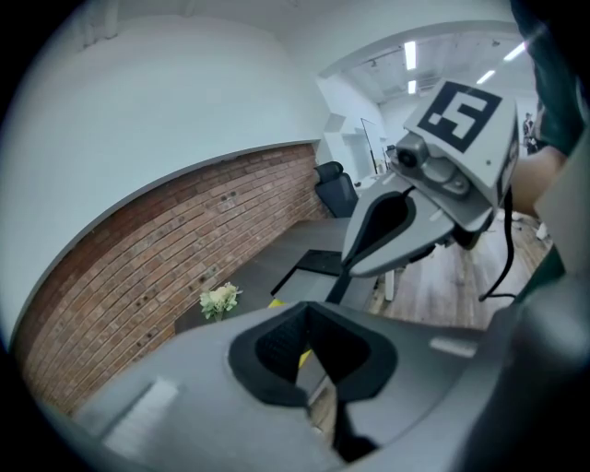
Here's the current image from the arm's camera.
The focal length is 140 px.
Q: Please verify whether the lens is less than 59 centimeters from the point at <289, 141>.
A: No.
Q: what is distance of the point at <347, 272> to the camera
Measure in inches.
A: Roughly 5.2 inches from the viewpoint.
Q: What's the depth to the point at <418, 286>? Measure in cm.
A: Looks like 92.1 centimeters.
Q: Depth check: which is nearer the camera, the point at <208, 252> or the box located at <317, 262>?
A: The box located at <317, 262> sits closer.
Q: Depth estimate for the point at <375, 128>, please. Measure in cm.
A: It's about 217.7 centimeters away.
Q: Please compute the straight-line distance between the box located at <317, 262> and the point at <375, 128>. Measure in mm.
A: ~3129 millimeters
